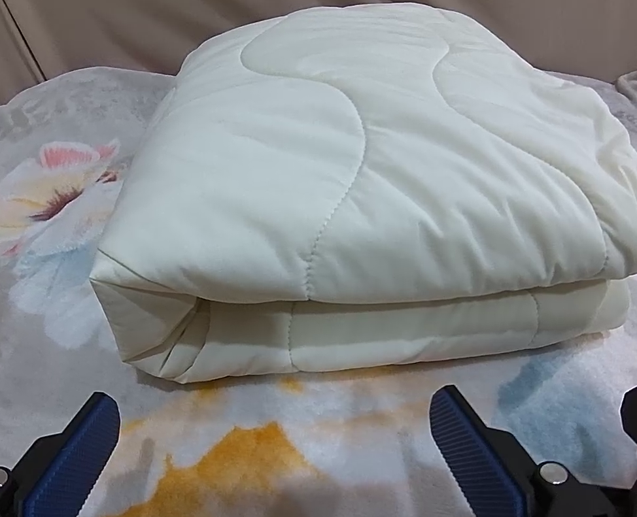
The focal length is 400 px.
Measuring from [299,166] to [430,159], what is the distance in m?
0.042

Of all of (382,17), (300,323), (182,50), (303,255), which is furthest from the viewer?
(182,50)

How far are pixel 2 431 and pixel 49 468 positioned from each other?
0.117m

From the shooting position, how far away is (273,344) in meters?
0.146

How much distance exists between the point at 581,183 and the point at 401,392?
0.105 metres

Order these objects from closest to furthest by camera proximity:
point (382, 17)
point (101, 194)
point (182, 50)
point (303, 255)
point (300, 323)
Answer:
point (303, 255) → point (300, 323) → point (382, 17) → point (101, 194) → point (182, 50)

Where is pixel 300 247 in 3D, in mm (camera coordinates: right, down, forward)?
(-5, -3, 118)

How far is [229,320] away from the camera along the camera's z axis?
14.4 centimetres

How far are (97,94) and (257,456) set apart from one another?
1.606ft

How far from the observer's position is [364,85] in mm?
147

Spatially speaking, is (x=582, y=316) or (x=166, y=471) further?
(x=582, y=316)

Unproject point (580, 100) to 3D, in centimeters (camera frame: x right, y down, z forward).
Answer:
(12.3, -7.4, 14.8)

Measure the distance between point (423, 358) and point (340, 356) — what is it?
0.111 feet

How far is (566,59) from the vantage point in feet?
1.629

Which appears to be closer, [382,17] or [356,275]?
[356,275]

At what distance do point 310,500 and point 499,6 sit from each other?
23.65 inches

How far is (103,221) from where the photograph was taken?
0.941 ft

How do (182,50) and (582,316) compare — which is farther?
(182,50)

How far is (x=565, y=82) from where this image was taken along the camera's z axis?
0.524 feet

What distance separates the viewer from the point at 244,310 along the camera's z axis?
0.466ft

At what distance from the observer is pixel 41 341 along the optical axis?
0.181m

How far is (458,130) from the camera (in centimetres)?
13.0

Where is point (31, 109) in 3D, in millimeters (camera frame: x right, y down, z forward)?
(-371, -207, 409)
